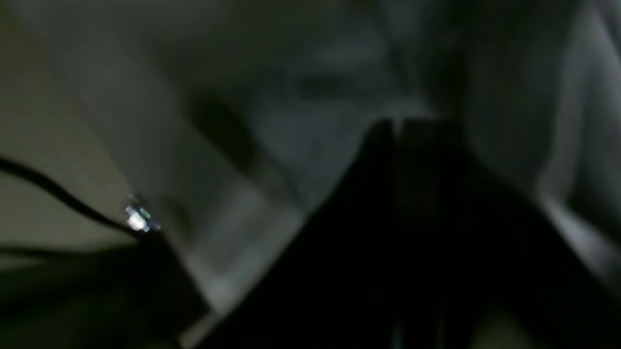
[INFO] estimated 3D distance, pixel column 6, row 31 to pixel column 118, row 105: 97.1 cm
[INFO] pixel column 56, row 46 depth from viewpoint: 21.8 cm
[INFO] pixel column 286, row 220 depth (from camera): 20.5 cm
[INFO] pixel column 286, row 220 ↔ pixel column 56, row 46 distance: 10.0 cm
[INFO] pixel column 280, row 181 depth from viewpoint: 20.4 cm
[INFO] pixel column 6, row 31 vs pixel column 118, row 105 nearer: pixel column 118, row 105
[INFO] pixel column 247, row 219 depth: 20.7 cm
[INFO] pixel column 280, row 181 ↔ pixel column 247, row 219 distance: 1.8 cm
